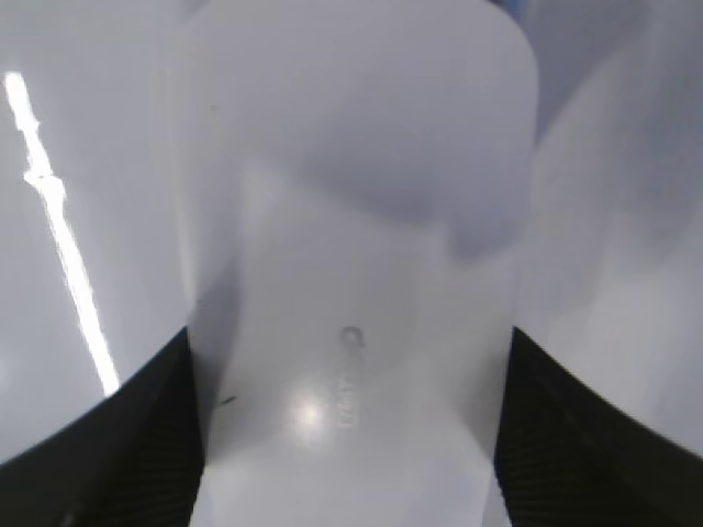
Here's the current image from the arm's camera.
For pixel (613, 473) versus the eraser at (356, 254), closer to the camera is pixel (613, 473).
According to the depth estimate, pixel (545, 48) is 12.9 centimeters from the camera.
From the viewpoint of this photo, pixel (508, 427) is 10.1 centimeters away.
